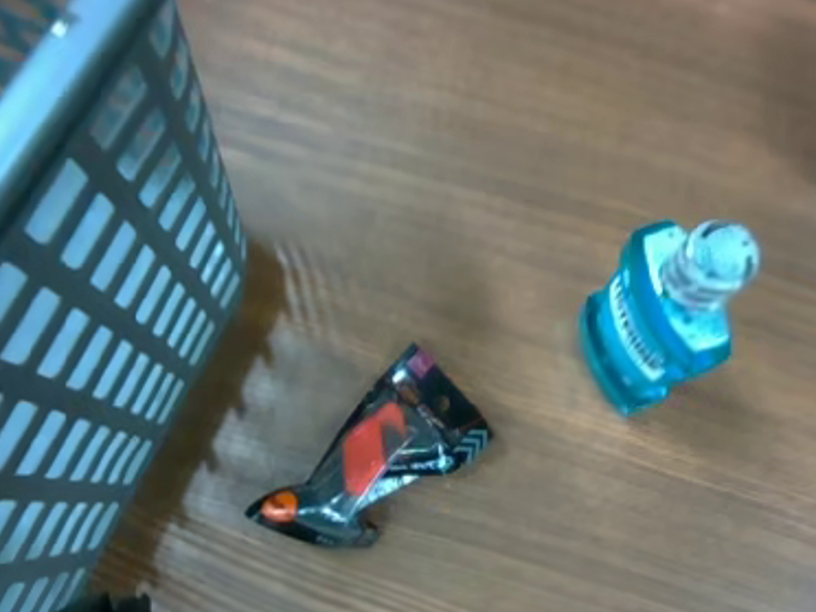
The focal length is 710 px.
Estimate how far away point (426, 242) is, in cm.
47.2
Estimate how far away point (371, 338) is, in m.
0.45
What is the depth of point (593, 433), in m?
0.45
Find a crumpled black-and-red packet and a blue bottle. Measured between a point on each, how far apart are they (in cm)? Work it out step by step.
Crumpled black-and-red packet: pixel (371, 448), depth ≈ 41.0 cm
Blue bottle: pixel (656, 330), depth ≈ 34.1 cm
Difference across the image ≈ 16.1 cm
Depth difference = 41.0 - 34.1 = 6.9 cm
Straight-line distance = √(difference across the image² + depth difference²) = √(16.1² + 6.9²) = 17.5 cm
